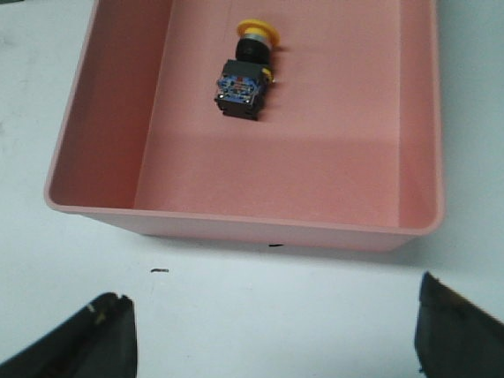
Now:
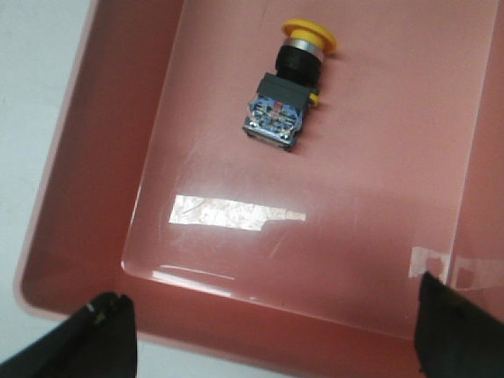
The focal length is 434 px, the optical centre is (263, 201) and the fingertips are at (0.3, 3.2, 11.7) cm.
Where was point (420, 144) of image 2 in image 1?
[359, 101]
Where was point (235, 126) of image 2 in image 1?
[212, 108]
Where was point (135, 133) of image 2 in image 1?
[135, 118]
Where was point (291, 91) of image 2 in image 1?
[248, 68]
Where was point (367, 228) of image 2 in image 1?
[327, 166]
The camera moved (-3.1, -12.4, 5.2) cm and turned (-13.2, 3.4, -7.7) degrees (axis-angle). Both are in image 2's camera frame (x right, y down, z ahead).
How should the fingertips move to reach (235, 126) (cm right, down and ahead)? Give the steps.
Match in image 1: (212, 108)
Lens distortion: small
Corrected for the turn = (212, 108) rotated by (13.2, -3.4, 7.7) degrees = (202, -14)
Parallax in y = -14 − 126 = -140 px
Pixels from centre = -14 − 201 = -215 px
Depth = (focal length × move down − pixels from centre × move ahead) / parallax = (434 × (-12.4) − (-215) × 5.2) / (-140) = (-5381.6 − (-1118)) / (-140) = -4263.6 / (-140) = 30.5 cm
Right of the camera = (x − centre x) × depth / focal length = (235 − 263) × 30.5 / 434 = -2.0 cm
Down from the camera = (y − centre y) × depth / focal length = (126 − 201) × 30.5 / 434 = -5.3 cm
Offset = (right, down, depth) − fingertips = (-2.0, -5.3, 30.5) − (0.3, 3.2, 11.7) = (-2.3, -8.5, 18.8) cm
Would the fingertips close on that exact spot? no
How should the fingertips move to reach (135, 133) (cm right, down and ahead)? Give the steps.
Match in image 1: (135, 118)
Lens distortion: small
Corrected for the turn = (135, 118) rotated by (13.2, -3.4, 7.7) degrees = (116, -16)
Parallax in y = -16 − 133 = -149 px
Pixels from centre = -16 − 201 = -217 px
Depth = (focal length × move down − pixels from centre × move ahead) / parallax = (434 × (-12.4) − (-217) × 5.2) / (-149) = (-5381.6 − (-1128.4)) / (-149) = -4253.2 / (-149) = 28.5 cm
Right of the camera = (x − centre x) × depth / focal length = (135 − 263) × 28.5 / 434 = -8.4 cm
Down from the camera = (y − centre y) × depth / focal length = (133 − 201) × 28.5 / 434 = -4.5 cm
Offset = (right, down, depth) − fingertips = (-8.4, -4.5, 28.5) − (0.3, 3.2, 11.7) = (-8.7, -7.7, 16.8) cm
Would the fingertips close on that exact spot? no
